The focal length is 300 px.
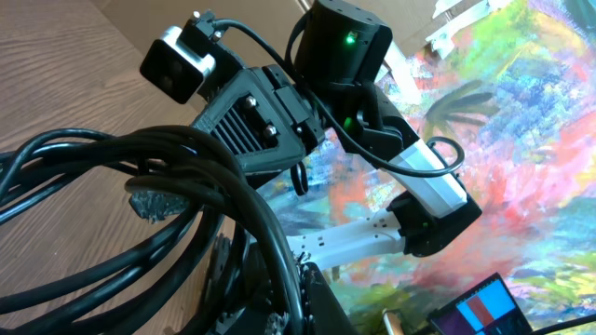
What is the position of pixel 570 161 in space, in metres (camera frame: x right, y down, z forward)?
(1.007, -0.025, 1.111)

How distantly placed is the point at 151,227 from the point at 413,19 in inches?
32.85

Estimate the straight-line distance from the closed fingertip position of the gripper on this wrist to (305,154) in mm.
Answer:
120

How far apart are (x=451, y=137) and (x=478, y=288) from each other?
68.9cm

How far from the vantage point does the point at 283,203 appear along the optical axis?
114.1 centimetres

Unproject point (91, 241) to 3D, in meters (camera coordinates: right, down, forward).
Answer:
(-0.289, 0.102, 0.418)

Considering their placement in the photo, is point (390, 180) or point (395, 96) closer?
point (395, 96)

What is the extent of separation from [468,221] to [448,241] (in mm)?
44

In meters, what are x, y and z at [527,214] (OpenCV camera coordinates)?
(0.940, 0.191, 1.232)

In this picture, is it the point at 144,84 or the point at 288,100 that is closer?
the point at 288,100

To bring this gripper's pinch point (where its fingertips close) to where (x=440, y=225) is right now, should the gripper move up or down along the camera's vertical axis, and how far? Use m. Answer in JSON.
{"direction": "down", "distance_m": 0.050}

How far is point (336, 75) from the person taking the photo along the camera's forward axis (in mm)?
258

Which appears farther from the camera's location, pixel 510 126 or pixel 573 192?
pixel 573 192

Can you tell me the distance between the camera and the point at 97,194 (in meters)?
0.466

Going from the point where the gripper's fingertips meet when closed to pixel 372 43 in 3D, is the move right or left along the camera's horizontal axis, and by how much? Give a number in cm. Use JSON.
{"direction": "right", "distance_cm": 6.2}

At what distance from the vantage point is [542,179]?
114.9 cm

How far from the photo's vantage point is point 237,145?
181 mm

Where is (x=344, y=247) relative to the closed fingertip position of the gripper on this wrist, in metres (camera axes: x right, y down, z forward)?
(0.070, 0.088, 0.368)

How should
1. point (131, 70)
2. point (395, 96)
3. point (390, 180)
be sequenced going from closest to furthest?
point (131, 70), point (395, 96), point (390, 180)

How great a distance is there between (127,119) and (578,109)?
1361mm

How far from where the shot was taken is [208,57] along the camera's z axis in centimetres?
21.6

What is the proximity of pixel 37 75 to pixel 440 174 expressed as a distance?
0.643 metres

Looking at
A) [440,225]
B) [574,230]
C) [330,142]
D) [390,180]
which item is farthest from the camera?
[574,230]

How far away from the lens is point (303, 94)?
0.255 m

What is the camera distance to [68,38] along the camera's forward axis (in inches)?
24.18

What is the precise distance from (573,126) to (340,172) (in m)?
0.823

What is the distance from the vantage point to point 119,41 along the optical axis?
2.541 feet
